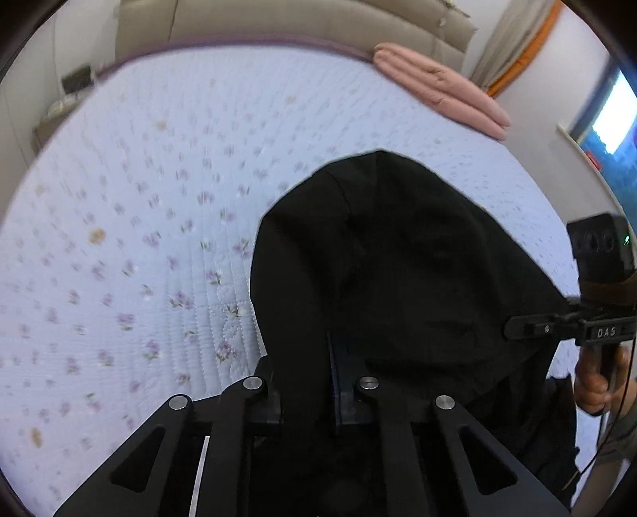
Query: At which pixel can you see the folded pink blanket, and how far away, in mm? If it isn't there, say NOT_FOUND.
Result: (442,87), 657 mm
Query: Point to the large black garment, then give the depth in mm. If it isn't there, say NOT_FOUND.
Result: (398,259), 166 mm
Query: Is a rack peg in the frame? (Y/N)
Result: N
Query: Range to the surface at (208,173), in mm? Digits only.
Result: 253
